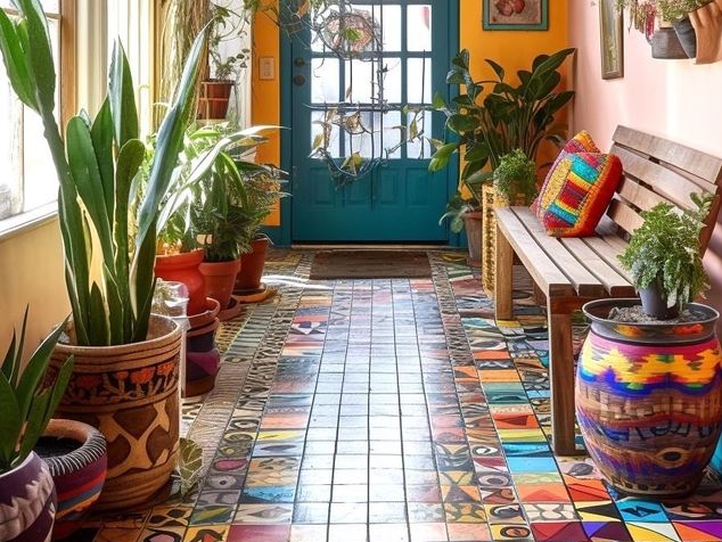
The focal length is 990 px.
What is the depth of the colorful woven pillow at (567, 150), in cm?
405.5
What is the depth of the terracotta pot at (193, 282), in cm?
367.6
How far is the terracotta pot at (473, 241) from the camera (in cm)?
566.8
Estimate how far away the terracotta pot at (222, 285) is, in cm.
426.2
